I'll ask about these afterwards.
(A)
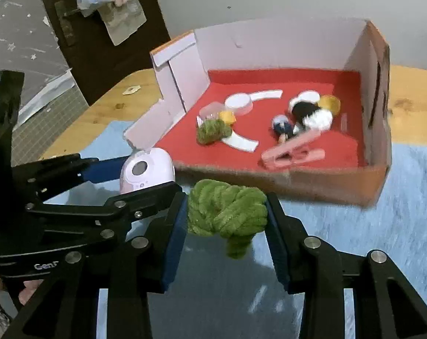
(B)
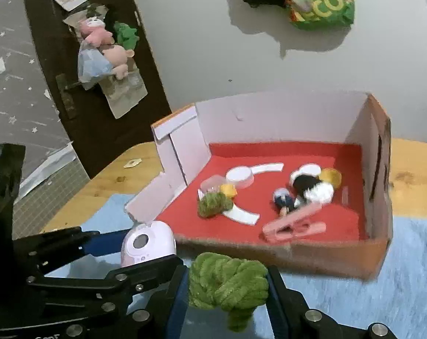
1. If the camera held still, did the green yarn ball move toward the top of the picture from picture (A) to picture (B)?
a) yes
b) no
b) no
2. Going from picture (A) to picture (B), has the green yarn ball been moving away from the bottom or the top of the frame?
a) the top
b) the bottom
a) the top
